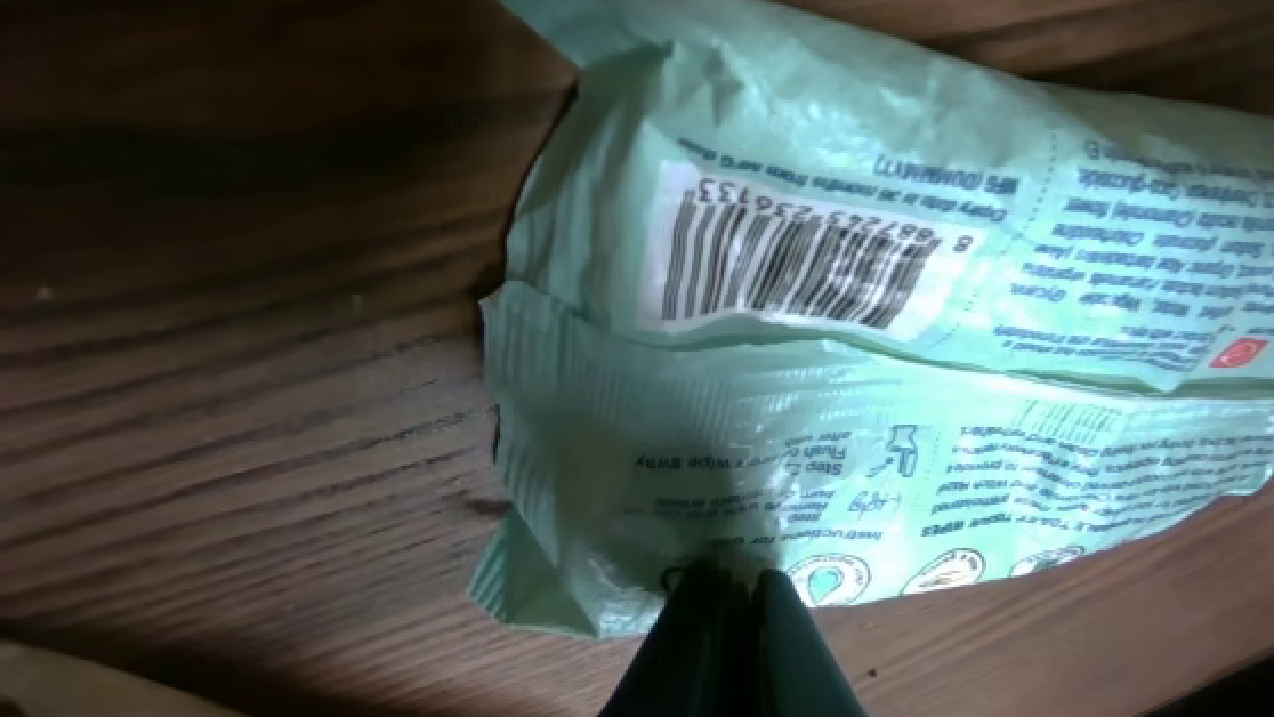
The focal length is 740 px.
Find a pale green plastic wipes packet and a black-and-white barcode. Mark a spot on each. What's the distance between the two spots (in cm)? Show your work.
Pale green plastic wipes packet: at (937, 313), depth ≈ 7.2 cm
Black-and-white barcode: at (809, 268), depth ≈ 6.5 cm
Offset in the image plane ≈ 1.4 cm
Depth offset = 7.2 − 6.5 = 0.7 cm
Straight-line distance = √(offset in the image plane² + depth offset²) = √(1.4² + 0.7²) = 1.6 cm
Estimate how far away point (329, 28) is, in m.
0.057
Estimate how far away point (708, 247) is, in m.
0.063
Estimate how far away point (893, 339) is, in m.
0.074
